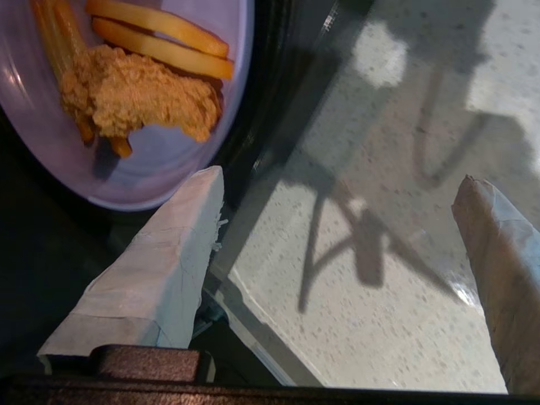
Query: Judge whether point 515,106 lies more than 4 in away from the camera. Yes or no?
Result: Yes.
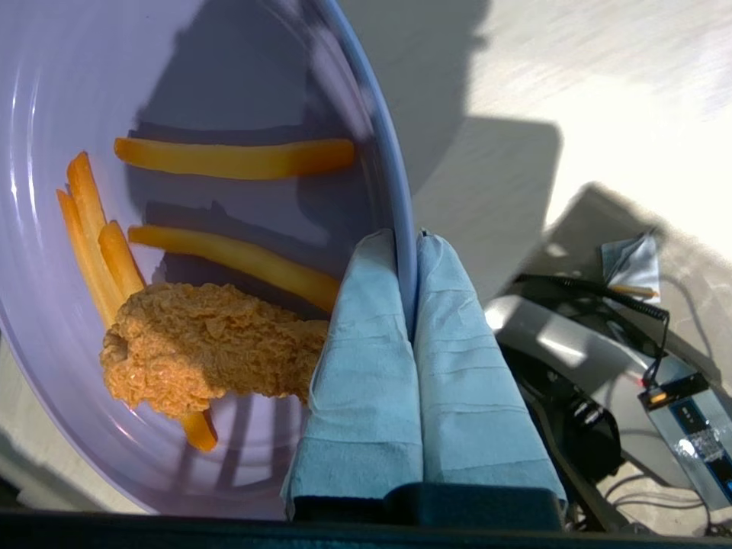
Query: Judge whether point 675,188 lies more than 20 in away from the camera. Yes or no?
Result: No.
